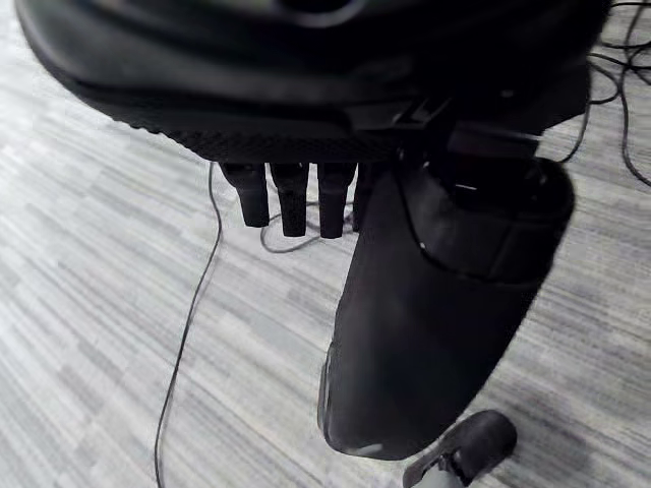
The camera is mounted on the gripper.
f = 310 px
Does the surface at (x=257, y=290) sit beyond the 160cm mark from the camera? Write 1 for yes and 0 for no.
0
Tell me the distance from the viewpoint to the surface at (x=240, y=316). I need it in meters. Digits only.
0.705
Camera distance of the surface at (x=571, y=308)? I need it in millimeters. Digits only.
564
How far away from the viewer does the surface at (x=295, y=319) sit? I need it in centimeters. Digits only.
66.5
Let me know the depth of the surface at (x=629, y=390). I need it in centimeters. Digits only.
50.5
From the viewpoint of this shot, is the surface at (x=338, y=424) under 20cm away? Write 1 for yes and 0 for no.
1
